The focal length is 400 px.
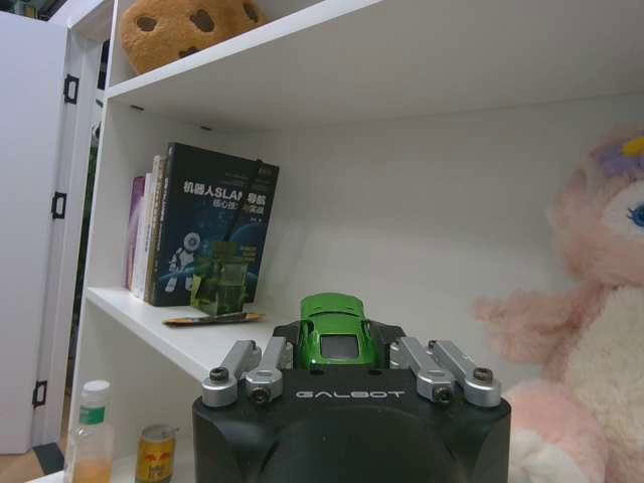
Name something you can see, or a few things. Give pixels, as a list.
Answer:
- green toy car [339, 329]

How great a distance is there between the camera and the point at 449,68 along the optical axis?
14.47 inches

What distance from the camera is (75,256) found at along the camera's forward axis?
1.91 meters

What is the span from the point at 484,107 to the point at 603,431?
13.65 inches

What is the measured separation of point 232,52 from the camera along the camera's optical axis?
40.6cm

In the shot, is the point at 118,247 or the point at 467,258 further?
the point at 118,247

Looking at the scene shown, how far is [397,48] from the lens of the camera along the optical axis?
1.127 ft

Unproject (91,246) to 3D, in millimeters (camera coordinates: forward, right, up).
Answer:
(691, -400, -1)

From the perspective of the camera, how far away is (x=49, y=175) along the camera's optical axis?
1.83m

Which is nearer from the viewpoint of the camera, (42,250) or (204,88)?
(204,88)

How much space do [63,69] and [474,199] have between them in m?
2.12

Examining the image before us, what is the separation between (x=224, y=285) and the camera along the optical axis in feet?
1.96

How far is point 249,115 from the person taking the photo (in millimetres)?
640

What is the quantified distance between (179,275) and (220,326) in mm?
133

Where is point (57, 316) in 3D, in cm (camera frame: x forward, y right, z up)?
(187.8, -124.8, -34.4)

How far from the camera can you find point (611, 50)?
0.30 m

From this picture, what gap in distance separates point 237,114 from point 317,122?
13.6cm

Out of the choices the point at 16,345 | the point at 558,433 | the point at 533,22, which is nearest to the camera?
the point at 558,433
